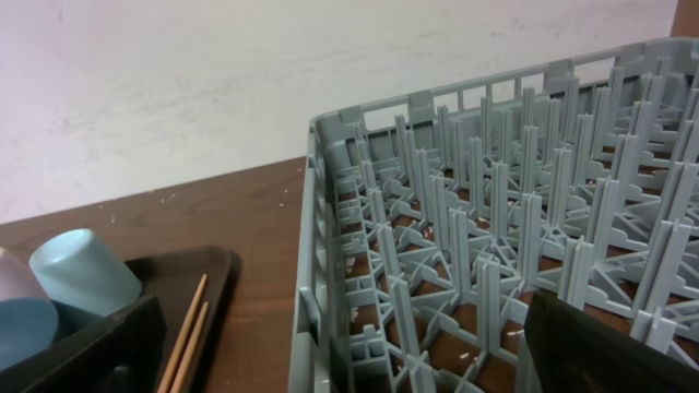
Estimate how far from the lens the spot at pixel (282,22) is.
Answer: 512 mm
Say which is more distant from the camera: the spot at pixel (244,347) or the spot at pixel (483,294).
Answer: the spot at pixel (244,347)
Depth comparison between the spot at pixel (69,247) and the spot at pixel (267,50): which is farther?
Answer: the spot at pixel (267,50)
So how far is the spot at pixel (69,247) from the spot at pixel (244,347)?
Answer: 197 mm
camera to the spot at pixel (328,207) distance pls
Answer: 337 mm
